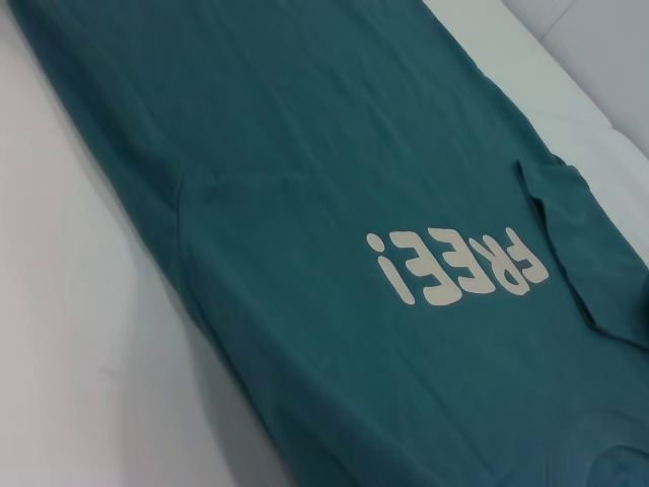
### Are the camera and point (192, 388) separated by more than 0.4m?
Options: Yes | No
No

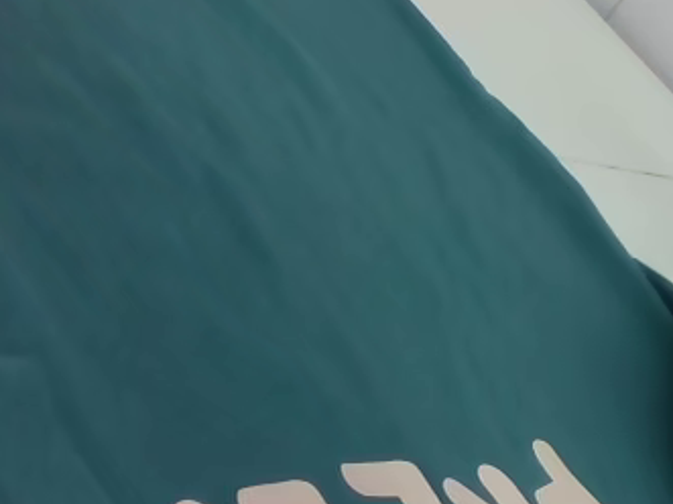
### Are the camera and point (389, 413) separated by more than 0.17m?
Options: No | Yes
Yes

